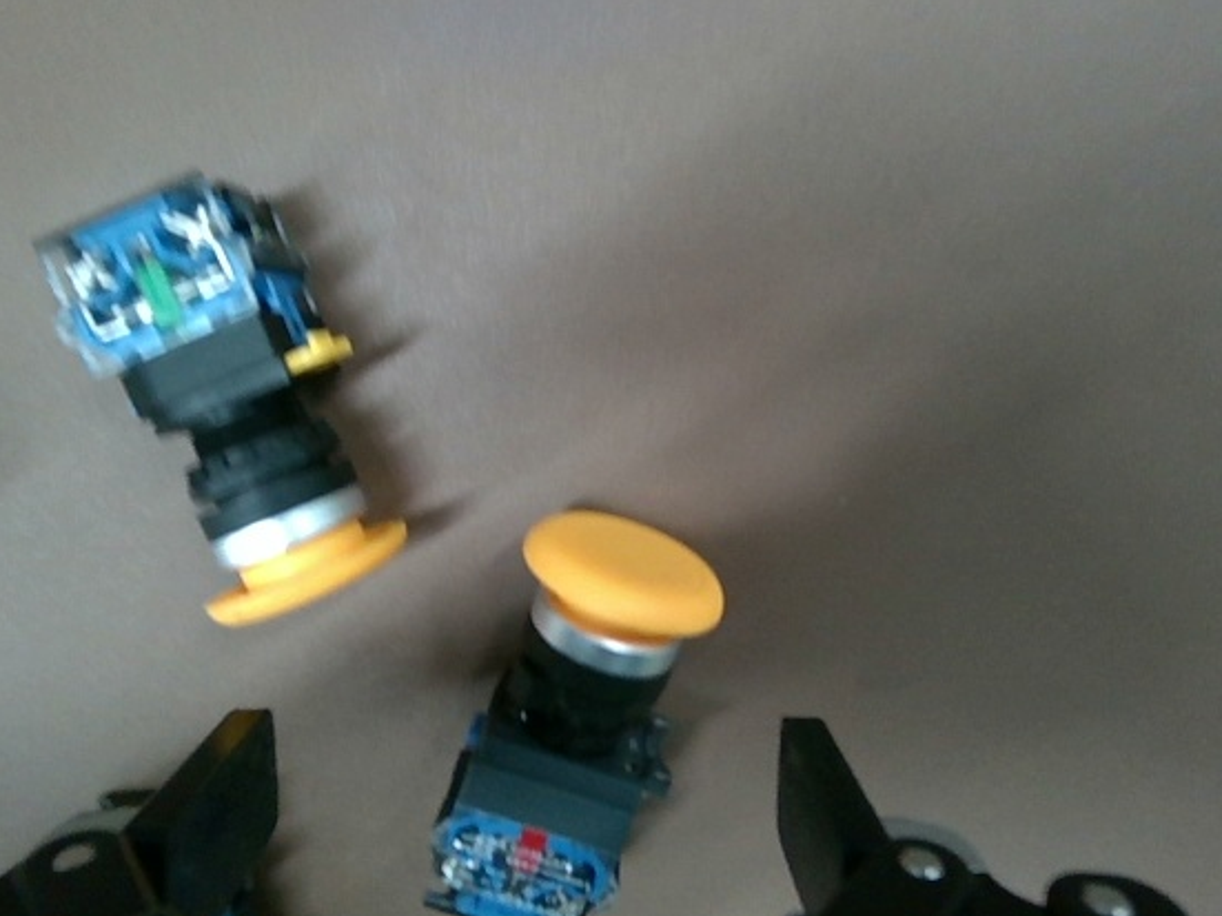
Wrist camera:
Q1. From this photo, how wide is the yellow-capped button at (617, 577)? (Unit: meters)
A1. 0.036m

Q2. Guess how far the yellow-capped button at (617, 577) is from the lens. (Unit: meters)
A2. It's roughly 0.149m from the lens.

